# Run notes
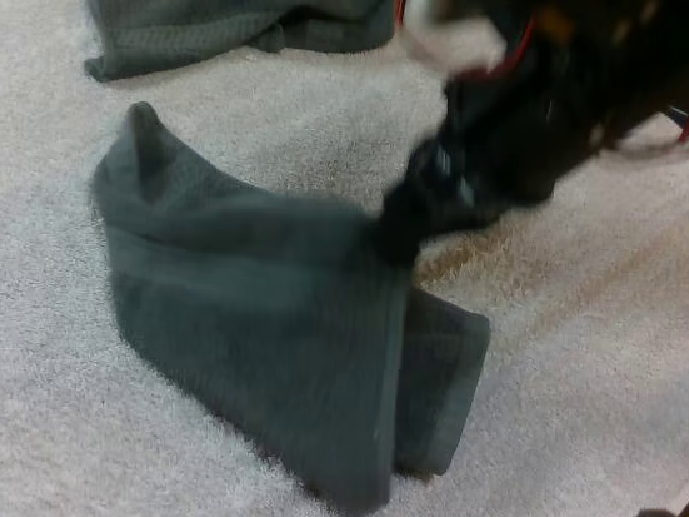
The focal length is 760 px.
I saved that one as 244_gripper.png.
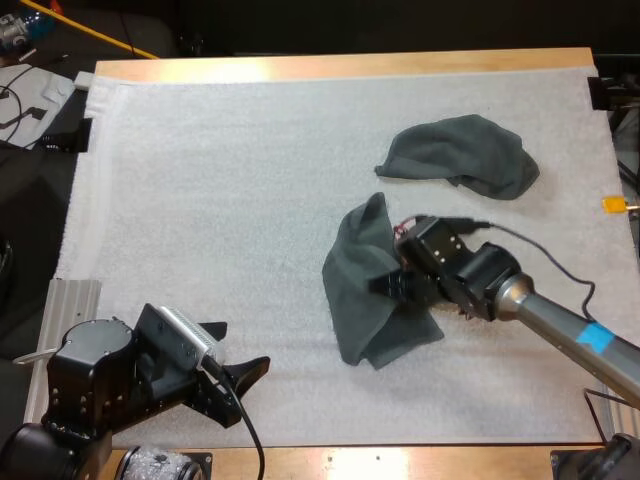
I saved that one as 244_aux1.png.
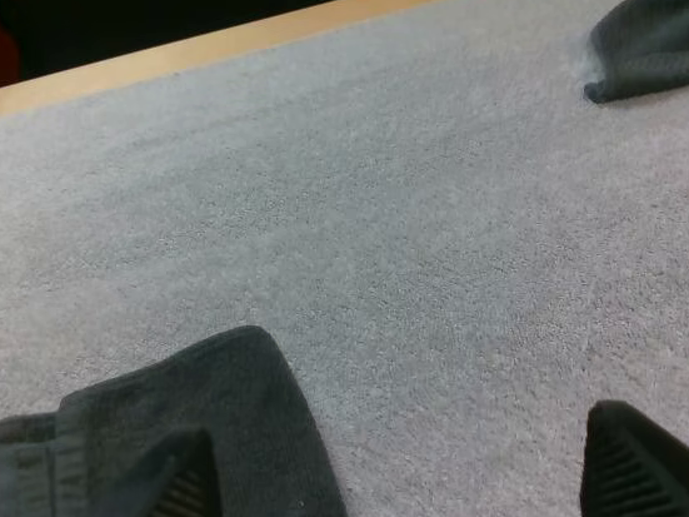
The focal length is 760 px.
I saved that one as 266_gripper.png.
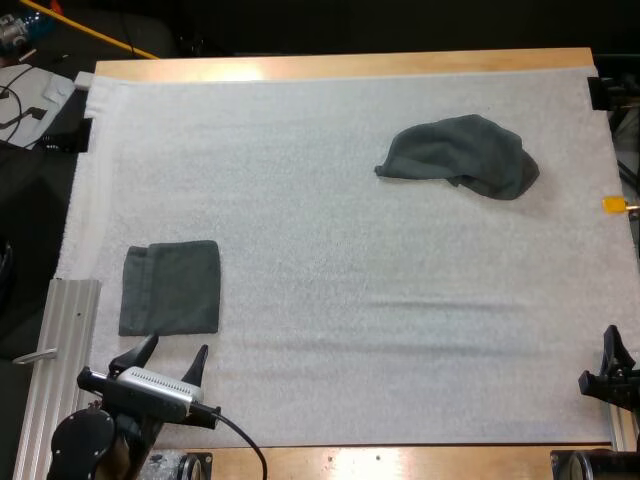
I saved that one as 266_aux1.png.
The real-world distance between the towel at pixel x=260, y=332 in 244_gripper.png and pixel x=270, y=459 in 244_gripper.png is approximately 6.5 cm.
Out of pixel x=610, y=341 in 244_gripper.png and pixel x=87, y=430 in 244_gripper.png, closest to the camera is pixel x=87, y=430 in 244_gripper.png.
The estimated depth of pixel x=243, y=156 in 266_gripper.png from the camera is 47.7 cm.
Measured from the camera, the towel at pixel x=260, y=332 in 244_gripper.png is 38.2 cm away.
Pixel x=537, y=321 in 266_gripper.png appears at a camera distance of 35.8 cm.
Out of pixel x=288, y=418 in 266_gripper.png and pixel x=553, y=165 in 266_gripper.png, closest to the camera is pixel x=288, y=418 in 266_gripper.png.
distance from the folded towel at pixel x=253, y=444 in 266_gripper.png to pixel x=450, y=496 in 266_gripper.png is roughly 8.4 cm
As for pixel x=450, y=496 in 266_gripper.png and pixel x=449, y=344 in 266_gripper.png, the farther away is pixel x=449, y=344 in 266_gripper.png.
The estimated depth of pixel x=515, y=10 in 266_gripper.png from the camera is 58.0 cm.
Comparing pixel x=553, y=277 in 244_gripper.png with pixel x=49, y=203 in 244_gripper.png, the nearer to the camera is pixel x=49, y=203 in 244_gripper.png.
